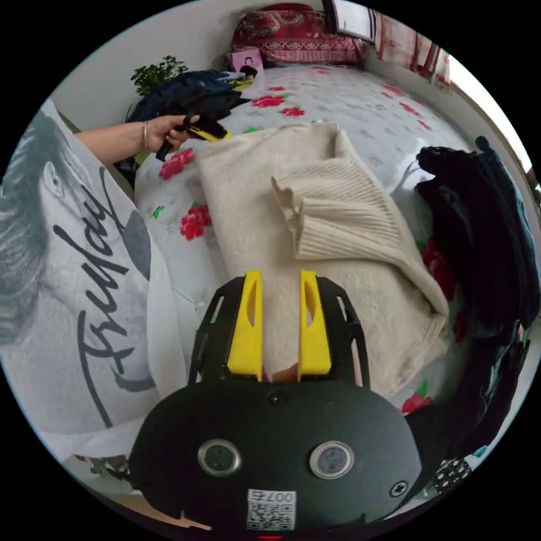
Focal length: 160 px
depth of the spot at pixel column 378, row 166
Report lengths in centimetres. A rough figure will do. 26
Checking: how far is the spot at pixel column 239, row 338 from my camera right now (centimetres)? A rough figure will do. 7
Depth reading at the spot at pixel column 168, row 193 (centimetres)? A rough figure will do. 31
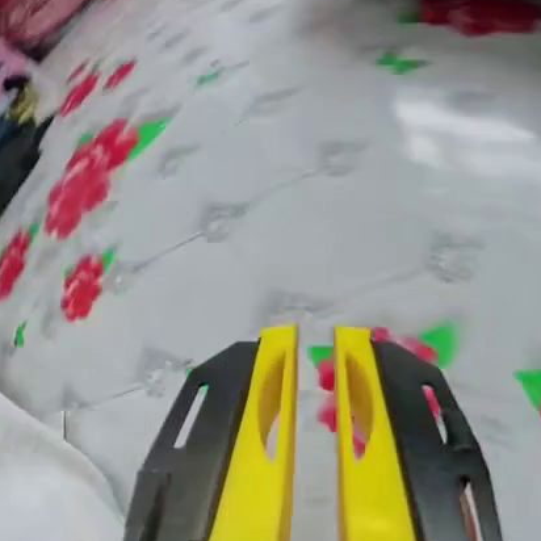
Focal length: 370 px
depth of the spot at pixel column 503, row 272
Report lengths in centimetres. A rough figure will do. 19
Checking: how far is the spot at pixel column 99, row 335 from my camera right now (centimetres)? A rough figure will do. 32
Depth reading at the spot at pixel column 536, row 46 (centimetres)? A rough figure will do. 25
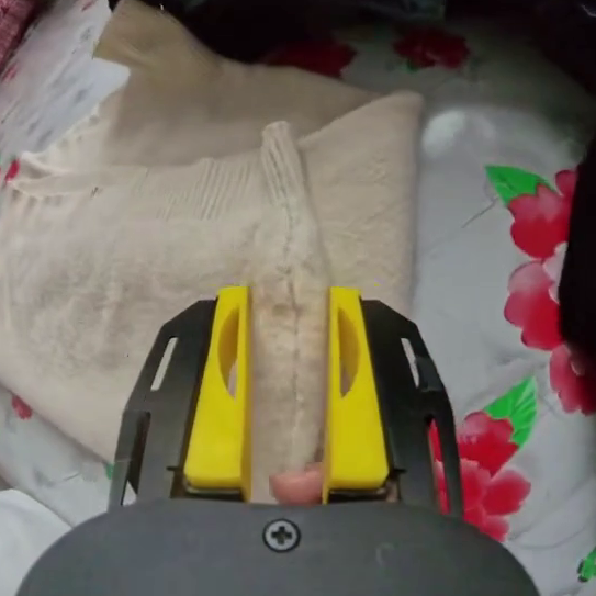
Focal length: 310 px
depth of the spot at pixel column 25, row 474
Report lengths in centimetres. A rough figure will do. 27
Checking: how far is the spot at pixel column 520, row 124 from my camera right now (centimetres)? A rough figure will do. 21
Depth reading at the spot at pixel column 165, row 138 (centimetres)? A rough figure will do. 28
